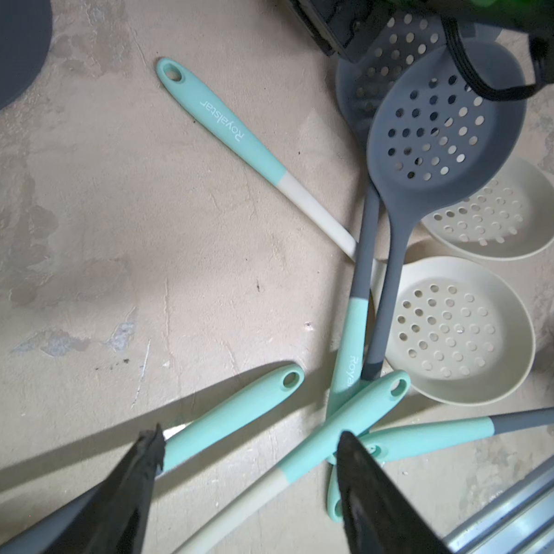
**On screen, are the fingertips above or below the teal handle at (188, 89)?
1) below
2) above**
1)

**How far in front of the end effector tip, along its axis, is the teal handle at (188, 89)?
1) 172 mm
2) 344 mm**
1)

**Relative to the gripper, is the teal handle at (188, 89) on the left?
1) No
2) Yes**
2)

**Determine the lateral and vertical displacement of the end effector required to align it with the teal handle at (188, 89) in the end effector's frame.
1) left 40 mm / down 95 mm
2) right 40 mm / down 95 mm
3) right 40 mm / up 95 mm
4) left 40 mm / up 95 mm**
4)

